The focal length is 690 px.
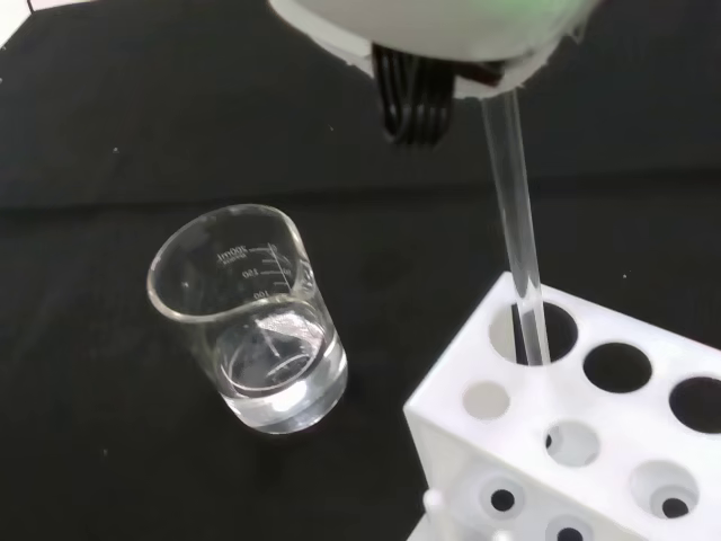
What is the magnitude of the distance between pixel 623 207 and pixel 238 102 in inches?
12.41

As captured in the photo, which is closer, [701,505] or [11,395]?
[701,505]

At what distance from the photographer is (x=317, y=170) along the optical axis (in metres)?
0.478

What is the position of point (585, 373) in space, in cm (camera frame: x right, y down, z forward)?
(7.5, 3.5, 23.5)

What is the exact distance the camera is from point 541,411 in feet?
0.734

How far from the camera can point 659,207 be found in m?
0.389

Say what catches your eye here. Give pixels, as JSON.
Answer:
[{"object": "glass rod", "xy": [518, 224]}, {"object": "beaker", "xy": [254, 327]}]

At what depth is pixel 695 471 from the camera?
0.202 m

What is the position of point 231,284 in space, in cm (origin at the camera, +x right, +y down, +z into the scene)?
(-6.6, 0.6, 34.1)

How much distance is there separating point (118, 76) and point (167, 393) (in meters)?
0.373

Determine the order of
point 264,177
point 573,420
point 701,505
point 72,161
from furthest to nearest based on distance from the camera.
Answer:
1. point 72,161
2. point 264,177
3. point 573,420
4. point 701,505

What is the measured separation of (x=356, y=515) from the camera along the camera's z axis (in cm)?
30.7

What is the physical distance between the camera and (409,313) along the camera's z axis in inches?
14.81

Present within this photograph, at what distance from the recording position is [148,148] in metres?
0.541

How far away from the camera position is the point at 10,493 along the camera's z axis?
35.4 cm

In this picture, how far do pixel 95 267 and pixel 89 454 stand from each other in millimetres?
144

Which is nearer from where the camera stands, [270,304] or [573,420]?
[573,420]

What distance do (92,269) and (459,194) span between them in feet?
0.802
